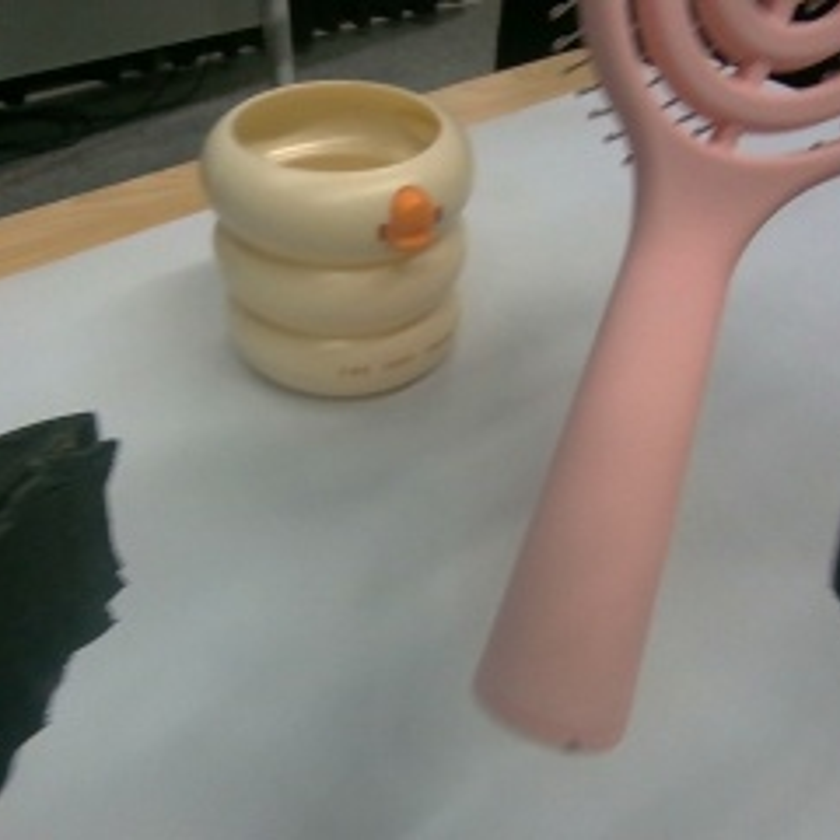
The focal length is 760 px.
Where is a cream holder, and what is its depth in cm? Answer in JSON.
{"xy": [334, 295], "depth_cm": 27.9}
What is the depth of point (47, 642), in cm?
7.2
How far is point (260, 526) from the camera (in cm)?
27.2
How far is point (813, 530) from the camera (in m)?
0.276
